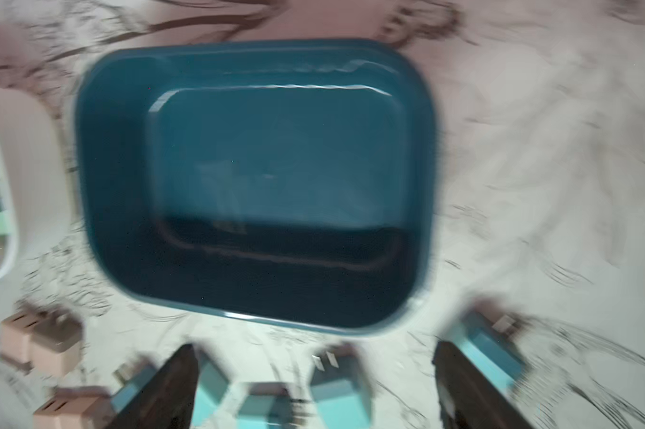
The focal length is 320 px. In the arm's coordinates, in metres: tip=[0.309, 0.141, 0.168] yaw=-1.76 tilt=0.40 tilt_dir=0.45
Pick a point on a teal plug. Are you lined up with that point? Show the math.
Teal plug: at (340, 389)
Spot straight below the gripper: (368, 219)
Offset right in the picture ≈ -0.016 m
Offset up in the picture ≈ -0.123 m
Picture right, in the arm's axes = (cos(yaw), sin(yaw)) = (cos(-1.76), sin(-1.76)) = (-0.188, -0.982)
Picture up, in the arm's axes = (-sin(yaw), cos(yaw)) = (0.982, -0.188)
Move = offset right · picture right + offset up · picture up = -0.016 · (-0.188, -0.982) + (-0.123) · (0.982, -0.188) = (-0.118, 0.039) m
Target = tip + move = (0.309, 0.141) + (-0.118, 0.039) = (0.191, 0.180) m
Length of the move = √((-0.118)² + 0.039²) = 0.124 m
Lined up (within 0.02 m)? 0.124 ≥ 0.02, so no
